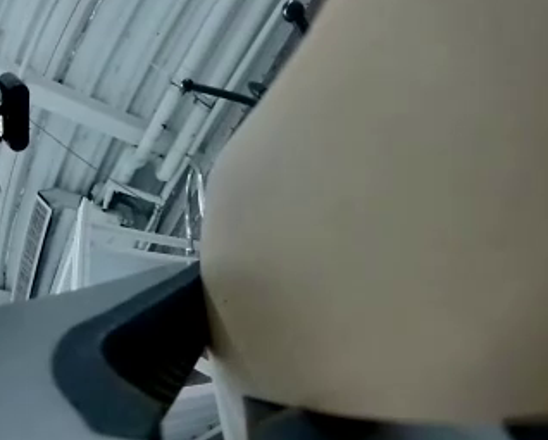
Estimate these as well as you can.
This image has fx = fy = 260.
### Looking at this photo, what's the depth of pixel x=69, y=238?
143.9 cm

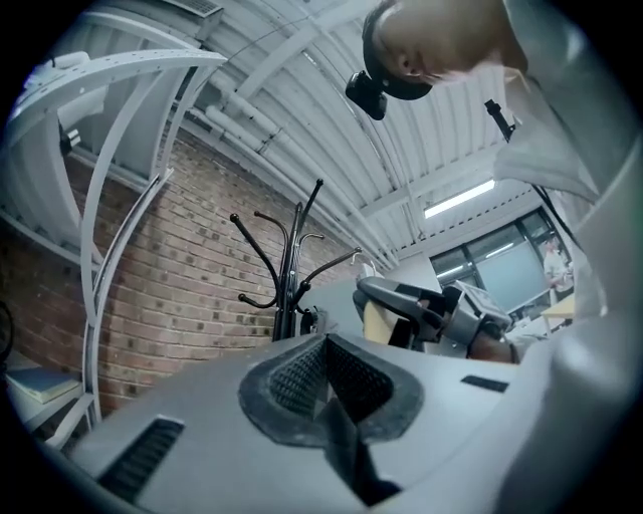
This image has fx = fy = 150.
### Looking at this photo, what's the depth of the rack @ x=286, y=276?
41.2 cm

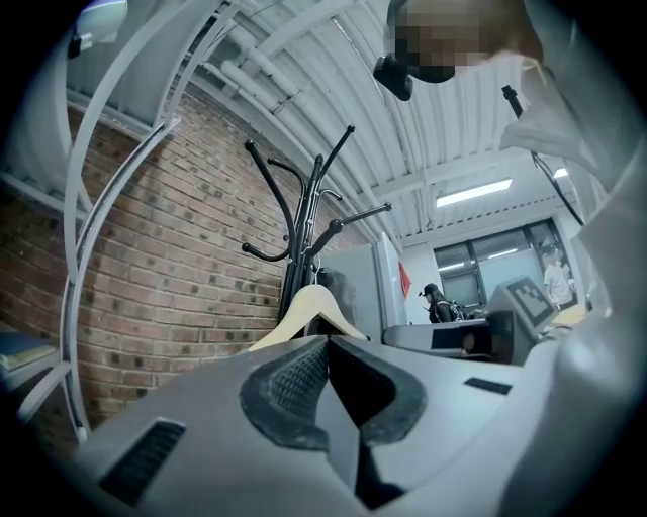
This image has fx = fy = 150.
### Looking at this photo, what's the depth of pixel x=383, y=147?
148.8 cm

